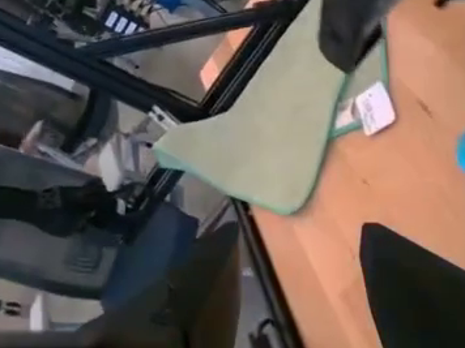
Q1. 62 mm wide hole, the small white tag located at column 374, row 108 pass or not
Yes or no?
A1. Yes

